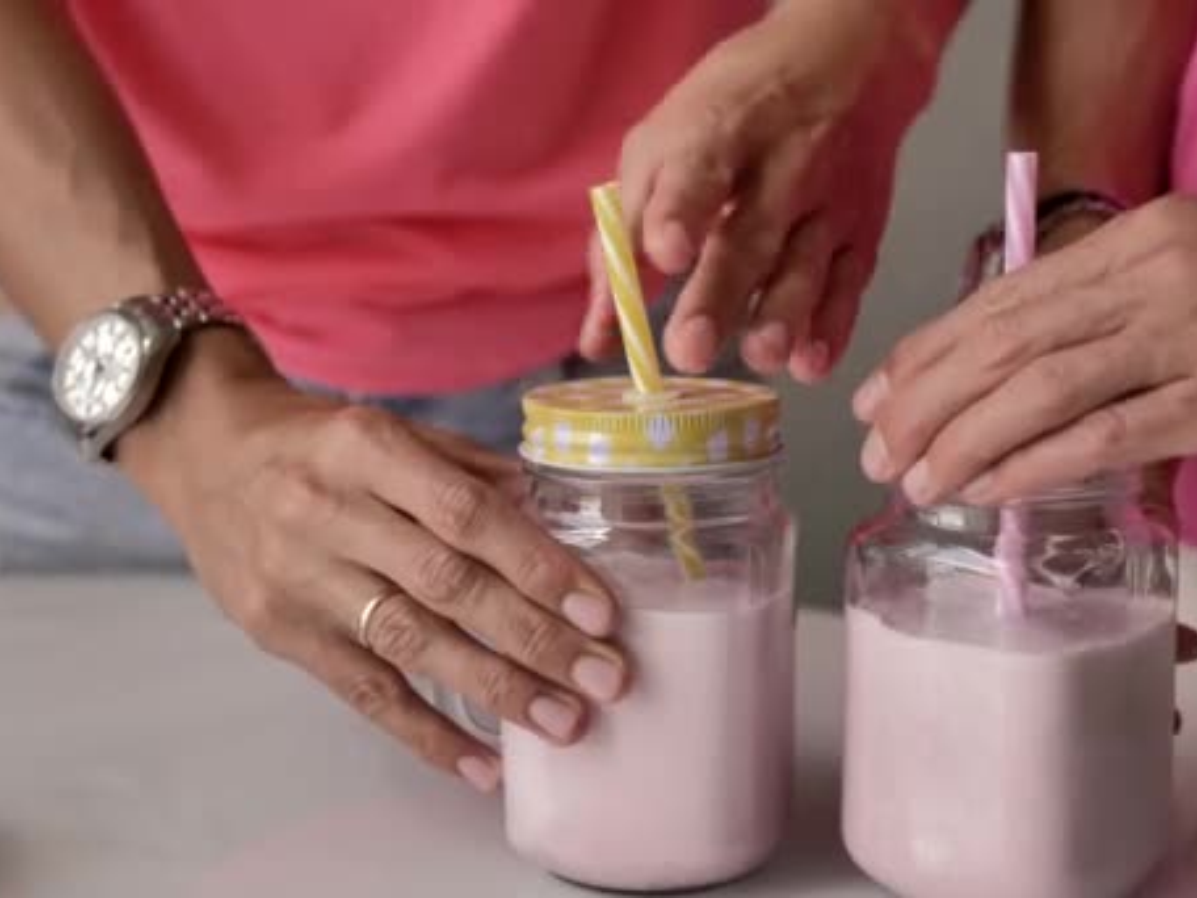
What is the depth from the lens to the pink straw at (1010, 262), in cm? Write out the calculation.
Opposite edges: (1021, 151), (1007, 616)
Physical size parallel to the image plane ≈ 17.0 cm
Size in pixels = √((1021 − 1007)² + (616 − 151)²) = 465 px
Focal length ≈ 1820 px
Distance from the camera = focal length × physical size / size in pixels = 1820 × 17.0 / 465 = 66.5 cm
